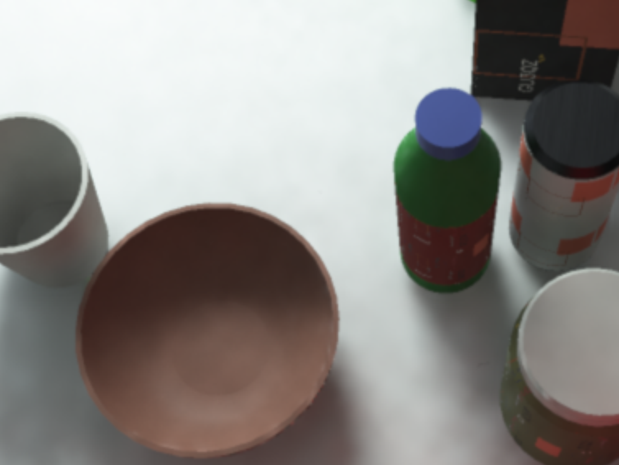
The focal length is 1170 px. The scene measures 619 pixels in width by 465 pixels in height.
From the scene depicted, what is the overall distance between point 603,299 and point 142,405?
10.18 inches

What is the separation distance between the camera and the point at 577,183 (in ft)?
1.797

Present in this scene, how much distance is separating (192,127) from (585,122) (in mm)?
265

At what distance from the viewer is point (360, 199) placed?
0.692m

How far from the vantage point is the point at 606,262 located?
663 millimetres

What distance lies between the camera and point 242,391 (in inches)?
25.65

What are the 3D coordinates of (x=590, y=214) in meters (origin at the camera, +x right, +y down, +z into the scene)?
(0.142, -0.009, 0.586)

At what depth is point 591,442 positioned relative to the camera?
546mm

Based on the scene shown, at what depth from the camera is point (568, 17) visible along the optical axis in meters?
0.616

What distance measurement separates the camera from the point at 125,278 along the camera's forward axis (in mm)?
660

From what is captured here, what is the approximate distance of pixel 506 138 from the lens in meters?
0.698

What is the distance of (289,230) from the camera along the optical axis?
2.095ft

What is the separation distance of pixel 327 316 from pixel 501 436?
0.377 ft

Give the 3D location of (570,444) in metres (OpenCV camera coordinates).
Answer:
(0.125, 0.102, 0.556)

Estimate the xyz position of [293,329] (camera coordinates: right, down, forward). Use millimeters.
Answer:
(-9, 54, 659)
